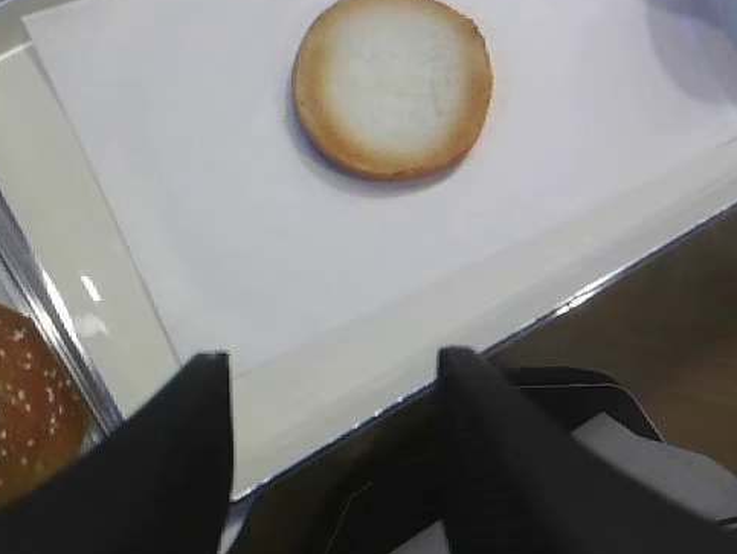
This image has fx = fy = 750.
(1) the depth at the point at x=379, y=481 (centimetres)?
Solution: 108.9
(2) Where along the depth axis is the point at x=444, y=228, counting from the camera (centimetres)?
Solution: 36.5
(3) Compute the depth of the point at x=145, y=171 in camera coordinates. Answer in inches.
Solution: 13.9
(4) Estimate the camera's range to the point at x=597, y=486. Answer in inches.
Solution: 3.1
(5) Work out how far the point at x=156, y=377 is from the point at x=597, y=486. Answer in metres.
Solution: 0.289
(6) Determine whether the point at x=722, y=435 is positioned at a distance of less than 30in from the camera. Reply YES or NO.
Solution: NO
